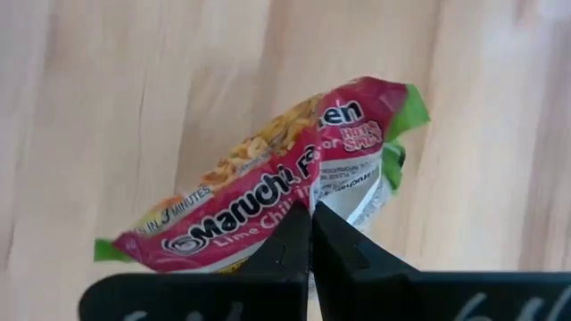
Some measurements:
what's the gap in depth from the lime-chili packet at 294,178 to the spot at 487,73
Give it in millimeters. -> The spot at 487,73 is farther from the camera than the lime-chili packet at 294,178 by 136mm.
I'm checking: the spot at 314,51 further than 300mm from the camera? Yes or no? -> No.
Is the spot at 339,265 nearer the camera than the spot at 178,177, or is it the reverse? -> Weighing the spot at 339,265 against the spot at 178,177 for camera distance, the nearer is the spot at 339,265.
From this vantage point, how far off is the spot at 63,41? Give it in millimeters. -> The distance from the camera to the spot at 63,41 comes out to 177mm.
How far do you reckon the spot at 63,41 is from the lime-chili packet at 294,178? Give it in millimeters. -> The spot at 63,41 and the lime-chili packet at 294,178 are 178mm apart.
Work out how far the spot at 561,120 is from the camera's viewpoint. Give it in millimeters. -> The image puts the spot at 561,120 at a depth of 259mm.
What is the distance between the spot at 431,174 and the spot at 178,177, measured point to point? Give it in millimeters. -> In the real scene, the spot at 431,174 and the spot at 178,177 are separated by 195mm, point to point.
